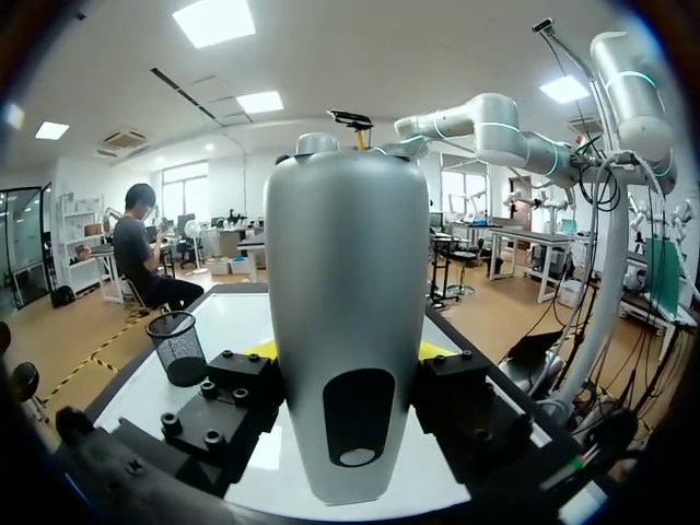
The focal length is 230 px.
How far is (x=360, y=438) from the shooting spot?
0.067 metres

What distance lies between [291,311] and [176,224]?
6.307 m

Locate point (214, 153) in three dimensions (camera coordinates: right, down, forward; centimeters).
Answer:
(-312.3, -236.9, 431.9)

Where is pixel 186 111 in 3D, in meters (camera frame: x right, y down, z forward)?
(-2.331, -2.070, 2.184)

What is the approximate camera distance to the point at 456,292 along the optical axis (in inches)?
102.07

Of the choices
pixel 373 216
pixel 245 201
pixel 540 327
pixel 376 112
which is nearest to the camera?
pixel 373 216

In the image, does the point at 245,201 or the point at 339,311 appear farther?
the point at 245,201

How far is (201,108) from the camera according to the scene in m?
2.276

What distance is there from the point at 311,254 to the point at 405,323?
3.7 centimetres

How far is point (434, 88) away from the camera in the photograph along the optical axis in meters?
2.274

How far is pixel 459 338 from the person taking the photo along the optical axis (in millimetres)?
404

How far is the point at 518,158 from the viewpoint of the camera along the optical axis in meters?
0.405

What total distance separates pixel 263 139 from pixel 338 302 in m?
4.962

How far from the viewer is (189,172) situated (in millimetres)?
4584

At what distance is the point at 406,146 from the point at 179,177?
6205 millimetres

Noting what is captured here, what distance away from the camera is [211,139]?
3386 mm

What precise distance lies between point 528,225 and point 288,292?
6764mm

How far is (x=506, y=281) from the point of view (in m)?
2.875

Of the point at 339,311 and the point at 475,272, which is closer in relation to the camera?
the point at 339,311

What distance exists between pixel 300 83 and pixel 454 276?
342.6cm

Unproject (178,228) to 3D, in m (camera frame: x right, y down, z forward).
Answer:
(-3.994, -0.652, 4.304)

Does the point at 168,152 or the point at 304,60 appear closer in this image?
the point at 304,60

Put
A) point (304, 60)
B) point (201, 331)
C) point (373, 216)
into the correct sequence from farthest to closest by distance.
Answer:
point (304, 60)
point (201, 331)
point (373, 216)
